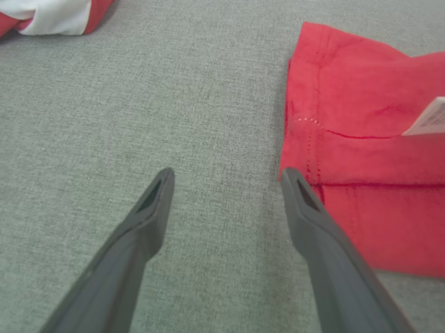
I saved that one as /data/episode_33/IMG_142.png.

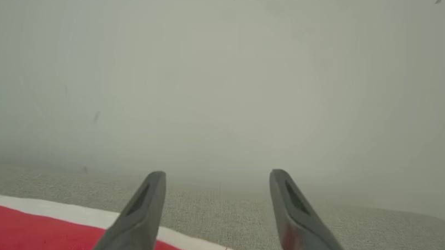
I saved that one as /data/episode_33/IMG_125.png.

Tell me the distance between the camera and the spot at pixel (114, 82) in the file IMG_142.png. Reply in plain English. It's about 0.165 m away.
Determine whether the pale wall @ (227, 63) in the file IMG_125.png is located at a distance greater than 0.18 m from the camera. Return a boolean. true
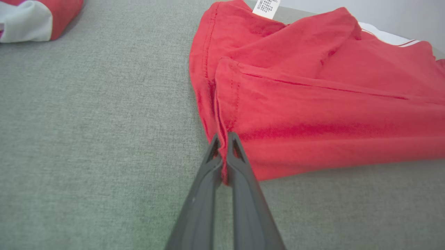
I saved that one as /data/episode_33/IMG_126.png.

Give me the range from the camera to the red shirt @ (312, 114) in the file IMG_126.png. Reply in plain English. Its depth is about 0.137 m.
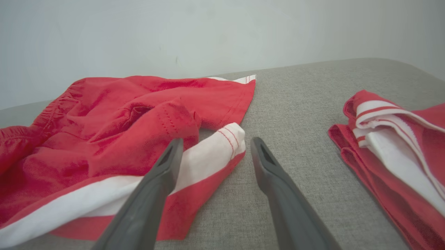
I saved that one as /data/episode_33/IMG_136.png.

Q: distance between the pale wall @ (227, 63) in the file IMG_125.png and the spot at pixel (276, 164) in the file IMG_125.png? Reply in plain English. approx 0.156 m
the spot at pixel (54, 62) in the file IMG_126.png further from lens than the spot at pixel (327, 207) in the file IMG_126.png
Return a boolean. true
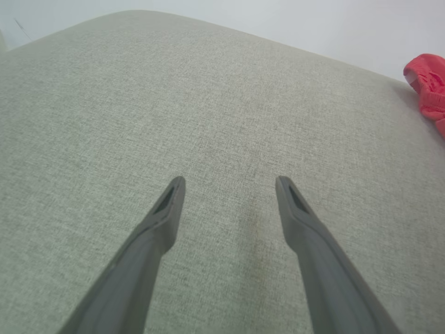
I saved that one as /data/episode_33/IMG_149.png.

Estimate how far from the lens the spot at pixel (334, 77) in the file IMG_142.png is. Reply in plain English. Close to 0.141 m.
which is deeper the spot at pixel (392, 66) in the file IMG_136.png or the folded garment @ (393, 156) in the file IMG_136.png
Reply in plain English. It would be the spot at pixel (392, 66) in the file IMG_136.png.
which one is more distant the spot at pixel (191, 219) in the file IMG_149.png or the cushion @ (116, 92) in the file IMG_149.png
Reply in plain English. Farther: the cushion @ (116, 92) in the file IMG_149.png
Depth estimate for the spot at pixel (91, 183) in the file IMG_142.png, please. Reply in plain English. Around 0.133 m.
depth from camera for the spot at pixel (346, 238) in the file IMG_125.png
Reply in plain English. That's 0.233 m.
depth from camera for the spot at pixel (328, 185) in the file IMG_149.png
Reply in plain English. 0.161 m or so.
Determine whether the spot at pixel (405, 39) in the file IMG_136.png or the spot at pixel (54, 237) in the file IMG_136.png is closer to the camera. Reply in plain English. Going with the spot at pixel (54, 237) in the file IMG_136.png.
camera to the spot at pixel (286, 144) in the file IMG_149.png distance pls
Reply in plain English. 0.181 m or so.
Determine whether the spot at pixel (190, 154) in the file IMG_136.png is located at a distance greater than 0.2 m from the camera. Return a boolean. false
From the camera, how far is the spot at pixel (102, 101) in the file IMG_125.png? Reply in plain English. Somewhere near 0.358 m.
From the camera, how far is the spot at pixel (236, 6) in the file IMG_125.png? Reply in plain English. About 0.307 m.
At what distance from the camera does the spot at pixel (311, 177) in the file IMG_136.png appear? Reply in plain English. The camera is 0.138 m from the spot at pixel (311, 177) in the file IMG_136.png.
